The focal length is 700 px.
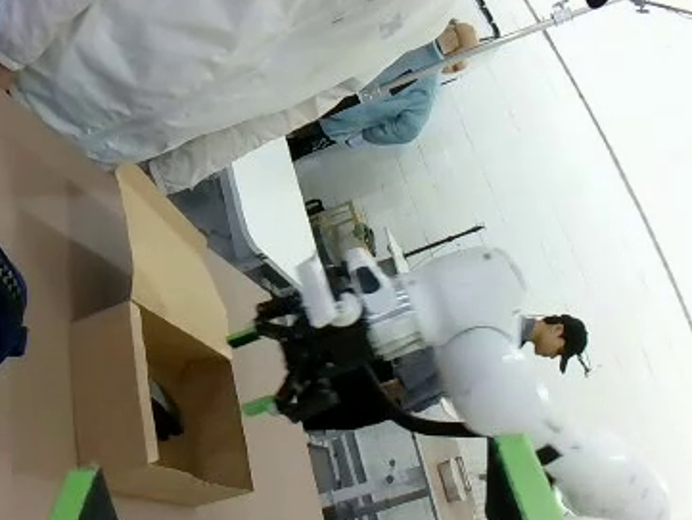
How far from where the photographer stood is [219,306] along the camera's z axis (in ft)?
3.093

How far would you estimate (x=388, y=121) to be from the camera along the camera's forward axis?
3.062 meters

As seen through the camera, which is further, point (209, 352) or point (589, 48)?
point (589, 48)

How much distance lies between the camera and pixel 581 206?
4.473m

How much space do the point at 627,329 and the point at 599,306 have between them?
0.240 m

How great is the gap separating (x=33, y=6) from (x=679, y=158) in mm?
4487

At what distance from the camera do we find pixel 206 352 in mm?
880

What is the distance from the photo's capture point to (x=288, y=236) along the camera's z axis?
1750 millimetres

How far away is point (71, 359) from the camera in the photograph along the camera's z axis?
0.705 m

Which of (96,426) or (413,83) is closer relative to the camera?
(96,426)

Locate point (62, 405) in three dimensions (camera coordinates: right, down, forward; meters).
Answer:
(-0.287, 0.149, 0.656)

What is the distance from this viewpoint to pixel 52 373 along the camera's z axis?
0.661 m

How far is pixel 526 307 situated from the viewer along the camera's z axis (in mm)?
4407

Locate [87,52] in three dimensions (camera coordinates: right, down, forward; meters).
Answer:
(-0.343, -0.279, 0.857)

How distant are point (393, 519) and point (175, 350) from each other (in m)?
3.268

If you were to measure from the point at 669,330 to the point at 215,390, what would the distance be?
12.686 ft
